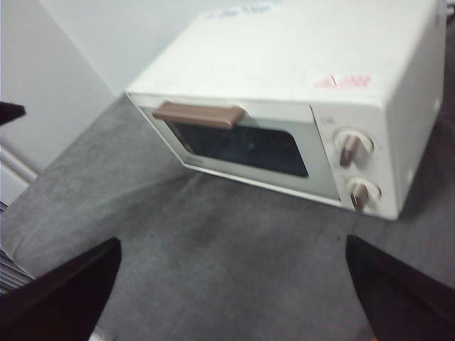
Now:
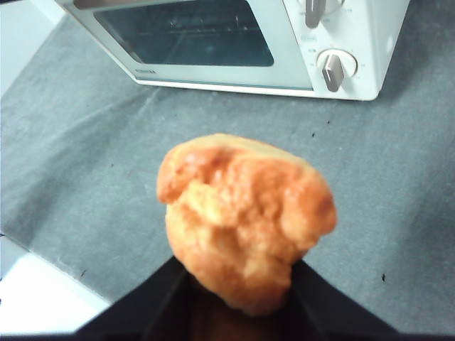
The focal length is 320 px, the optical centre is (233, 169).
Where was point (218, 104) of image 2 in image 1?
[253, 196]
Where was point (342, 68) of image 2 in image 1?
[367, 193]
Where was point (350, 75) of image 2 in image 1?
[373, 198]
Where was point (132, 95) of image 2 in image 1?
[177, 174]
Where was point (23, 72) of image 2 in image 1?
[81, 136]
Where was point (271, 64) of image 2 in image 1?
[306, 176]
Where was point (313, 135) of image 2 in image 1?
[338, 239]
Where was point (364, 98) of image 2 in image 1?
[386, 217]
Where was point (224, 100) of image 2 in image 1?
[258, 193]
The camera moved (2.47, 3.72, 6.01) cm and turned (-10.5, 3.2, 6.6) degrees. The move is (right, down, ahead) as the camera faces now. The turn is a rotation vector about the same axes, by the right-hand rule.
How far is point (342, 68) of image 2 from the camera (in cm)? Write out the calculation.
Match in image 1: (367, 193)
Lens distortion: small
Corrected for the turn = (367, 193) rotated by (10.5, -3.2, -6.6) degrees = (346, 120)
Shift in y = 120 - 68 = 52 px
Pixels from centre = 120 - 169 = -49 px
Depth = (focal length · move down - pixels from centre · move ahead) / shift = (320 · 3.72 - (-49) · 6.01) / 52 = (1190.4 - (-294.49)) / 52 = 1484.89 / 52 = 28.6 cm
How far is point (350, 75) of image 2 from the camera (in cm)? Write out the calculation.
Match in image 1: (373, 198)
Lens distortion: small
Corrected for the turn = (373, 198) rotated by (10.5, -3.2, -6.6) degrees = (352, 124)
Shift in y = 124 - 75 = 49 px
Pixels from centre = 124 - 169 = -45 px
Depth = (focal length · move down - pixels from centre · move ahead) / shift = (320 · 3.72 - (-45) · 6.01) / 49 = (1190.4 - (-270.45)) / 49 = 1460.85 / 49 = 29.8 cm
